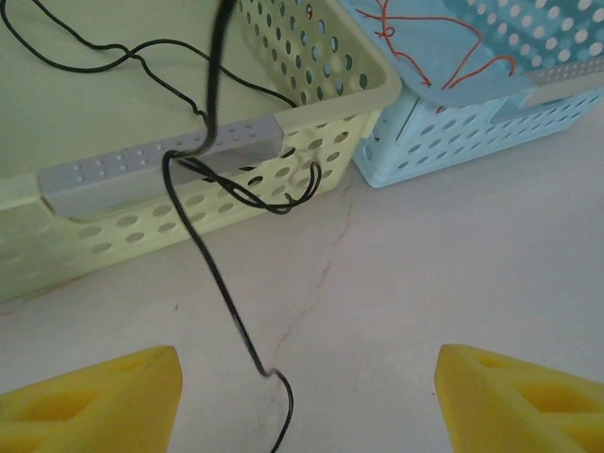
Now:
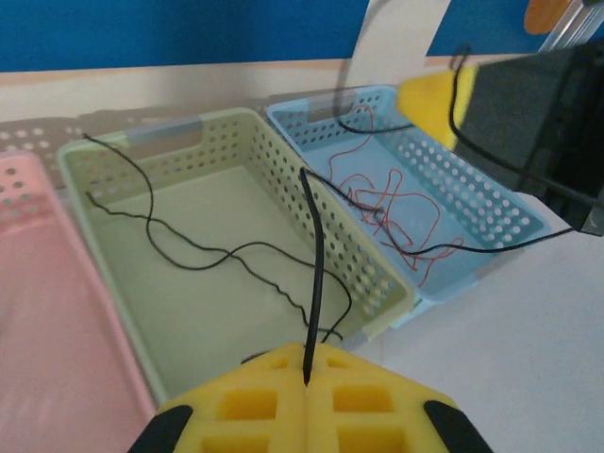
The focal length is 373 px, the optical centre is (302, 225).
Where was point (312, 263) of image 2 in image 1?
[261, 87]
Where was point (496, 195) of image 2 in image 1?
[584, 6]
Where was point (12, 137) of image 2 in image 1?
out of view
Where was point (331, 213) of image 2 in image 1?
out of view
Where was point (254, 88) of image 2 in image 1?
out of view
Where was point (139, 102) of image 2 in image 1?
out of view
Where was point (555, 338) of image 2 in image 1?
out of view
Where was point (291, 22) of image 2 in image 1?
out of view
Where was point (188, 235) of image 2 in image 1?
[76, 27]
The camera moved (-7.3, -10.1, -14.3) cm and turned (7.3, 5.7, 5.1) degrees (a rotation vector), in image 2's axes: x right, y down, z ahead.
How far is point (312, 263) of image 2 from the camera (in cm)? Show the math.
Same point in image 1: (261, 87)
Lens distortion: small
With the camera's turn undone = (261, 87) rotated by (-7.3, -5.7, -5.1) degrees = (215, 143)
Disparity in y = 143 − 263 = -120 px
Pixels from centre = 143 − 225 = -82 px
Depth = (focal length × move down − pixels from centre × move ahead) ÷ disparity = (373 × (-10.1) − (-82) × (-14.3)) ÷ (-120) = (-3767.3 − 1172.6) ÷ (-120) = -4939.9 ÷ (-120) = 41.2 cm
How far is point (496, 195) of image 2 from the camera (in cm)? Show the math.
Same point in image 1: (584, 6)
Lens distortion: small
With the camera's turn undone = (584, 6) rotated by (-7.3, -5.7, -5.1) degrees = (499, 57)
Disparity in y = 57 − 195 = -138 px
Pixels from centre = 57 − 225 = -168 px
Depth = (focal length × move down − pixels from centre × move ahead) ÷ disparity = (373 × (-10.1) − (-168) × (-14.3)) ÷ (-138) = (-3767.3 − 2402.4) ÷ (-138) = -6169.7 ÷ (-138) = 44.7 cm
